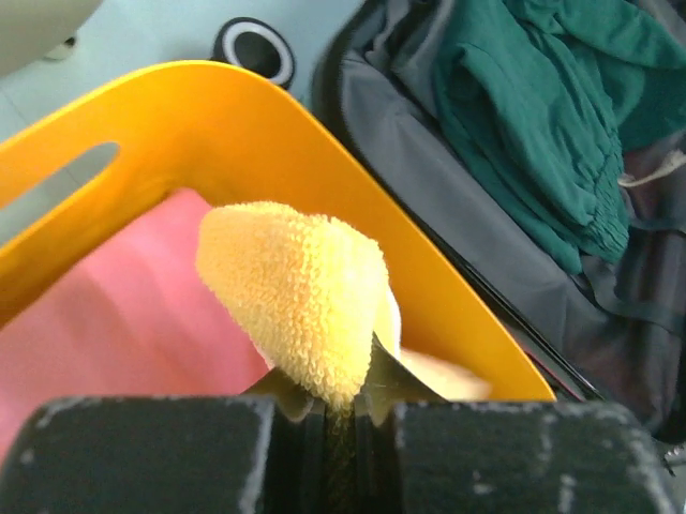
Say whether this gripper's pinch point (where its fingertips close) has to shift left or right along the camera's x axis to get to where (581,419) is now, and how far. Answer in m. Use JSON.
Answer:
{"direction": "right", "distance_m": 0.022}

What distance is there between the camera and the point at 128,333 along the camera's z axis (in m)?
0.212

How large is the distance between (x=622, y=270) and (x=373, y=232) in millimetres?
349

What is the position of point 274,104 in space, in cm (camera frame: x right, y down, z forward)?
(-3.1, -7.3, 19.7)

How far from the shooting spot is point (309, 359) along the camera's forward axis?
0.086 metres

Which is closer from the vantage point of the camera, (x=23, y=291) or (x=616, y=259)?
(x=23, y=291)

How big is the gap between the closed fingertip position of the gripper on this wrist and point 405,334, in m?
0.148

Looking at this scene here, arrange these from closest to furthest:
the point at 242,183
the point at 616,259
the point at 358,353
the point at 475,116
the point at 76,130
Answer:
the point at 358,353 → the point at 76,130 → the point at 242,183 → the point at 475,116 → the point at 616,259

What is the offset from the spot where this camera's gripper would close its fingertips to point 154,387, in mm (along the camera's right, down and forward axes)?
(-92, 46, 63)

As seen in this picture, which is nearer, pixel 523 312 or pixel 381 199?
pixel 381 199

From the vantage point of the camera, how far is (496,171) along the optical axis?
0.380 meters

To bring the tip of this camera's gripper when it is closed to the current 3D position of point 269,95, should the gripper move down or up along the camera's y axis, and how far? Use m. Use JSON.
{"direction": "up", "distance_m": 0.094}

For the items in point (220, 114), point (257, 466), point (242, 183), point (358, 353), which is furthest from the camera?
point (242, 183)

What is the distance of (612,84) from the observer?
467mm

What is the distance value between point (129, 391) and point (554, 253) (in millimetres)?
377

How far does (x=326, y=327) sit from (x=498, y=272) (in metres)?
0.338

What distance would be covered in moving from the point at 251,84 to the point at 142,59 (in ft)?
0.458

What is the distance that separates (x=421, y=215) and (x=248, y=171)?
16.7 centimetres

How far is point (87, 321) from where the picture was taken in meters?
0.200

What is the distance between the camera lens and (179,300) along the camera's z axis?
0.759 feet

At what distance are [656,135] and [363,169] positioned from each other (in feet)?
1.515

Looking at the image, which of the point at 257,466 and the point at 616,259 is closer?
the point at 257,466

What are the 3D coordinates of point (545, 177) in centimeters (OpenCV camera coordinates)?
(17.3, -7.1, 35.4)

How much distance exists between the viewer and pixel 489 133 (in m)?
0.354

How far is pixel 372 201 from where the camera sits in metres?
0.217

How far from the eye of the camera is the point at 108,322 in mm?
207

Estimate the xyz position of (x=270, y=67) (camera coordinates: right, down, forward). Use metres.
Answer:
(-0.046, -0.127, 0.277)
